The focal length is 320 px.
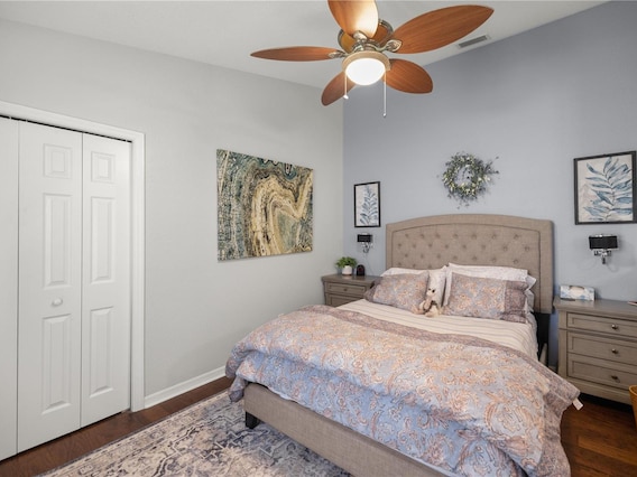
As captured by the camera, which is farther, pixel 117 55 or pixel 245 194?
pixel 245 194

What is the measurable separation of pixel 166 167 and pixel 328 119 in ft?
7.29

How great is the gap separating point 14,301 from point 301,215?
2.53 m

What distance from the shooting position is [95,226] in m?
2.44

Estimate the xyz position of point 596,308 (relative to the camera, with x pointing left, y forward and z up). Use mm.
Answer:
(-2104, 2363, -530)

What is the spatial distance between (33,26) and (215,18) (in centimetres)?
113

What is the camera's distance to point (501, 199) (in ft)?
10.4

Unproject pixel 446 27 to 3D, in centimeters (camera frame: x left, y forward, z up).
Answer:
(-71, 176, 117)

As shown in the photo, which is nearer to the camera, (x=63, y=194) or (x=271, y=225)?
(x=63, y=194)

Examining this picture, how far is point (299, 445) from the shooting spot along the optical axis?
210cm

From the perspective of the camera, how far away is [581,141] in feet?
8.98

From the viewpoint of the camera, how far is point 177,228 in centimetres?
284

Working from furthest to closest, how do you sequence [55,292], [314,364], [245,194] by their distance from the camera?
[245,194] → [55,292] → [314,364]

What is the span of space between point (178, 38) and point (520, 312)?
348cm

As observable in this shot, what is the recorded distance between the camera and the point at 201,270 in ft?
9.87

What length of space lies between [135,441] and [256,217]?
6.75 feet

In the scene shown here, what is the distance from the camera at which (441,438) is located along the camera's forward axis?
1.36 metres

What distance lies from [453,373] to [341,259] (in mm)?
2889

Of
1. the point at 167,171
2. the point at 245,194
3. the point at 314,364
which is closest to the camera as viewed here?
the point at 314,364

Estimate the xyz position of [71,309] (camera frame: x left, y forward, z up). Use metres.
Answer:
(1.72, 2.35, -0.50)

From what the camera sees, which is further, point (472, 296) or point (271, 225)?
point (271, 225)

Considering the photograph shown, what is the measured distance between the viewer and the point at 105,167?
2.48 metres

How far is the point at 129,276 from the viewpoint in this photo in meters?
2.63
